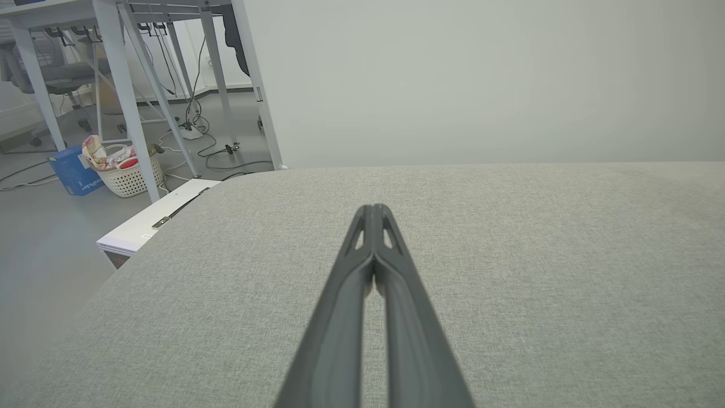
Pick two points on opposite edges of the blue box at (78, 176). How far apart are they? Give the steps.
True size ≈ 22.1 cm
Edge pixels: (62, 150), (88, 192)
Size in the image = √((88 - 62)² + (192 - 150)²) = 49 px
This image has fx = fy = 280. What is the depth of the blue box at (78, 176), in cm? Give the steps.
Depth = focal length × true size / size in the image = 280 × 22.1 / 49 = 126.3 cm
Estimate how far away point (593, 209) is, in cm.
32.7
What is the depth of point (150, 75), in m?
1.140
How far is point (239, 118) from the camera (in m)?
2.193
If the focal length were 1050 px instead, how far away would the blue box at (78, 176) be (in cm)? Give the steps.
Depth = focal length × true size / size in the image = 1050 × 22.1 / 49 = 473.6 cm
